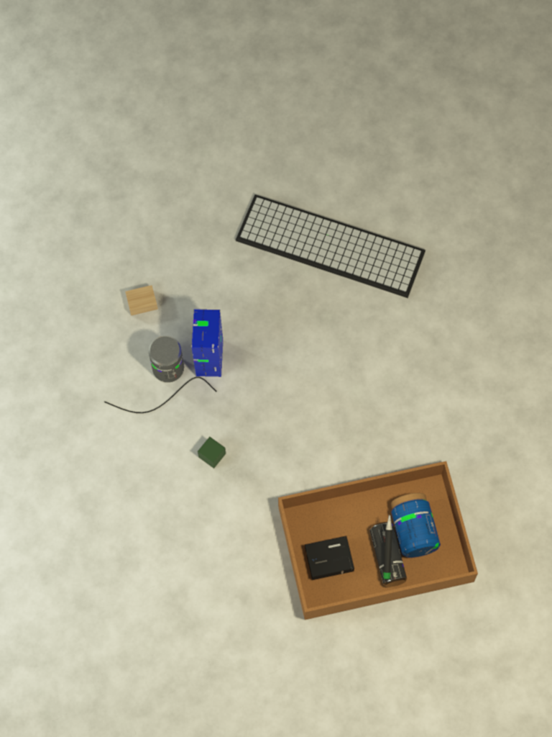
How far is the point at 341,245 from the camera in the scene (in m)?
3.643

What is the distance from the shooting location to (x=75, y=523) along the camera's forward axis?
11.183ft

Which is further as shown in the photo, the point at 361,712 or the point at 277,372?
the point at 277,372

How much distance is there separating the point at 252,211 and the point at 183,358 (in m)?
0.404

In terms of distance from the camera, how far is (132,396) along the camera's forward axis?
3521 millimetres

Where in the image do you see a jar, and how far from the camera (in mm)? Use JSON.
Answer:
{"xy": [415, 525], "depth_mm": 3309}

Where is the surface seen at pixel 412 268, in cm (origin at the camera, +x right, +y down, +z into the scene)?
(32.1, -23.6, 361.8)

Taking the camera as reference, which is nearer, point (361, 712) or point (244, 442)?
point (361, 712)

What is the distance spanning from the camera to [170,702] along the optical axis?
3.259m

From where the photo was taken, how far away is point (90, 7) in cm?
392.2

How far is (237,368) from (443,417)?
48.6 cm

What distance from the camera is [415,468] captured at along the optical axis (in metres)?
3.372

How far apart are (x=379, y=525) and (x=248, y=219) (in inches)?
32.35

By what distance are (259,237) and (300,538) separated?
2.437 ft

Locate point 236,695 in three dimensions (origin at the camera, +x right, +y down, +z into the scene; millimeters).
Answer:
(-83, 695, 3263)

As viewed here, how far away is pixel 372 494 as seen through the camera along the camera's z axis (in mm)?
3425

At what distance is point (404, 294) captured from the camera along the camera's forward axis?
3.597 meters

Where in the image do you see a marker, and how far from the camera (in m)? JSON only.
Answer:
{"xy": [387, 550], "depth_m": 3.284}
